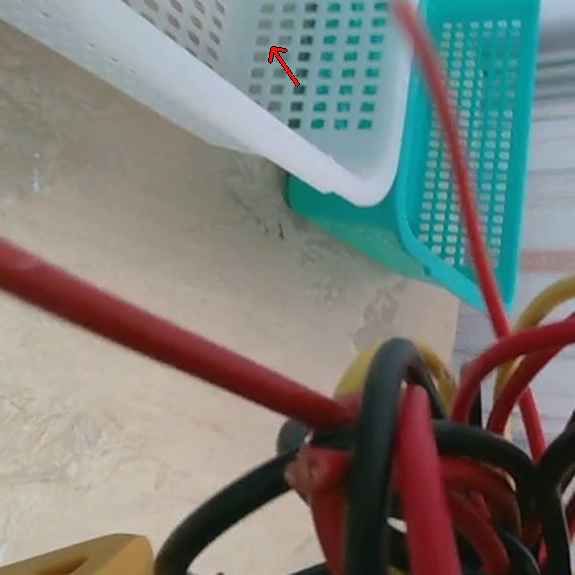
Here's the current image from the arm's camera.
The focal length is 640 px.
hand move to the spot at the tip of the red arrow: Left 0.067 metres, up 0.051 metres, forward 0.340 metres
